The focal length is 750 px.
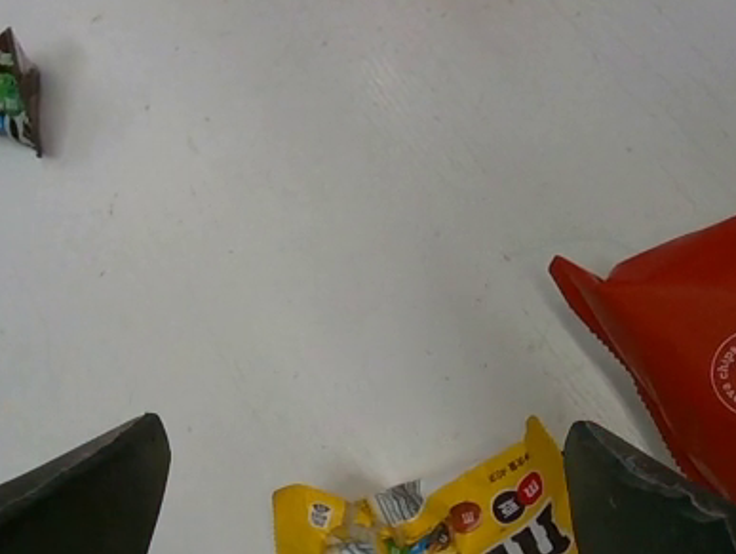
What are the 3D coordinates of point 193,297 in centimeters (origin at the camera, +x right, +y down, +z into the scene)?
(-8.4, 1.1, 36.5)

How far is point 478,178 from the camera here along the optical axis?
335 mm

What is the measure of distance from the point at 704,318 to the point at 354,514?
14.9 cm

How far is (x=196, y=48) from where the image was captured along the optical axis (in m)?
0.401

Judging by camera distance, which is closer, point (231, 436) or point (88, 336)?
point (231, 436)

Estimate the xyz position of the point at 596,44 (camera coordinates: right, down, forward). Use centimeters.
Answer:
(10.0, -10.1, 33.3)

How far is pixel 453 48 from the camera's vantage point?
35.5 cm

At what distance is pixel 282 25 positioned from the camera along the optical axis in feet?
1.273

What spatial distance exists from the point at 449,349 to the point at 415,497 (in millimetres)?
66

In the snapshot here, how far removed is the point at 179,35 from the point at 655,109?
243 mm

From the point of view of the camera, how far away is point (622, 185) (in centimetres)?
31.4

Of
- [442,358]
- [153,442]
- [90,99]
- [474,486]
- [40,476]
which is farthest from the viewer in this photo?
[90,99]

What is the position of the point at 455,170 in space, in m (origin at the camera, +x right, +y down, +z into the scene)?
(0.039, -0.047, 0.339)

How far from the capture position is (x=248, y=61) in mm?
389

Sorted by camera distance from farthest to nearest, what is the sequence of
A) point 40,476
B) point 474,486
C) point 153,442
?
point 474,486 > point 153,442 > point 40,476

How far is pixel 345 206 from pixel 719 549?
28.3 centimetres

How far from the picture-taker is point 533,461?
0.852 ft

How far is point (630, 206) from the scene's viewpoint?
1.019 ft

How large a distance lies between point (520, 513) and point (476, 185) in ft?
0.478

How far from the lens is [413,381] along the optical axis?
321 mm

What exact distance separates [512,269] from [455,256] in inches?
1.02

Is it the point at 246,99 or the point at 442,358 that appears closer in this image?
the point at 442,358

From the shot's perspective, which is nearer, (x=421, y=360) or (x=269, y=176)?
(x=421, y=360)
